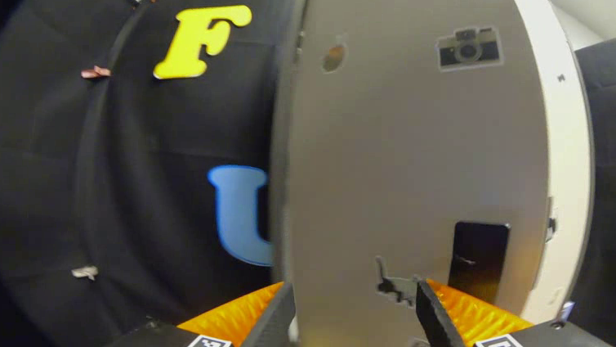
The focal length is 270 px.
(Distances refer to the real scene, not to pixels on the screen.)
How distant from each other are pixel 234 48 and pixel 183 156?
37.7 cm

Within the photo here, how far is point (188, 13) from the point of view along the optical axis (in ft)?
2.178

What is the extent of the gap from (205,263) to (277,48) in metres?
0.708

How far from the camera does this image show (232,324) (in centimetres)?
10.0

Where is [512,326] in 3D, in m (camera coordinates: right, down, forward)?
(0.082, 0.079, 0.067)

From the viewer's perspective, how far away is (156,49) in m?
0.654

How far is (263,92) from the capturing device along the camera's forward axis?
0.668 meters

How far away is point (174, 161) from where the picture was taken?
65.2 cm

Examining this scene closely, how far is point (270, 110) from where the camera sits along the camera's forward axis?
0.667m

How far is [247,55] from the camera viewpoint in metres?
0.669

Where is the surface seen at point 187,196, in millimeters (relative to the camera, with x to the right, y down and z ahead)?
(-328, 74, 651)

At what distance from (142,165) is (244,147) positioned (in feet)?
1.058

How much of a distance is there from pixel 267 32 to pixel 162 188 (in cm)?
59.0

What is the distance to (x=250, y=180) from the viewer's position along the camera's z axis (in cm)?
66.4

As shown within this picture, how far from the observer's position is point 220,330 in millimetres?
94

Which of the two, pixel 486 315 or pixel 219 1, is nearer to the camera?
pixel 486 315

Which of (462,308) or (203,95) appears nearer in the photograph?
(462,308)

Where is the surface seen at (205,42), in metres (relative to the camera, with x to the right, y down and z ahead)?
(-0.337, -0.439, 0.667)

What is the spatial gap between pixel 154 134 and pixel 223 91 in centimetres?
24.5

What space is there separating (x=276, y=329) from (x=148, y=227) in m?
0.701
